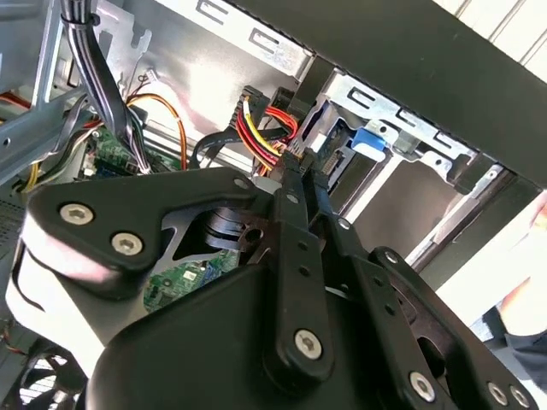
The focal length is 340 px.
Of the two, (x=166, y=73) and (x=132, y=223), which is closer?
(x=132, y=223)

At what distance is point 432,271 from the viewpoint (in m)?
0.19

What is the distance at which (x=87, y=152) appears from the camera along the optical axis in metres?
0.31

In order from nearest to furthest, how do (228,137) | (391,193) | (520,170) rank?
(520,170) → (228,137) → (391,193)

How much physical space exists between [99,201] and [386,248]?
92 mm

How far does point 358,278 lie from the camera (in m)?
0.09

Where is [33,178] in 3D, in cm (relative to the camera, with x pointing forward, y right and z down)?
(31.1, -22.1, -2.3)

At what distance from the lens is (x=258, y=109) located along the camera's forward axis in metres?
0.18

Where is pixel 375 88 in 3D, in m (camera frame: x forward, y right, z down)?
(0.141, 0.043, -0.048)

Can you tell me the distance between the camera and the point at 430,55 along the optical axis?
13.1 centimetres

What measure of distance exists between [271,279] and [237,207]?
0.04m

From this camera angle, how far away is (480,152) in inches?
6.24

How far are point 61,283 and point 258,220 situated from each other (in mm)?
65

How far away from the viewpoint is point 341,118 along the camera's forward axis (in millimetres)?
173

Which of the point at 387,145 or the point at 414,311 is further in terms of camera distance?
the point at 387,145

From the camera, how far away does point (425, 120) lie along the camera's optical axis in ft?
0.49

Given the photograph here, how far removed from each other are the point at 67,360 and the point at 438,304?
1.243 feet

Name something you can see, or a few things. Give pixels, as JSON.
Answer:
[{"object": "disk wire", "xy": [254, 131]}]
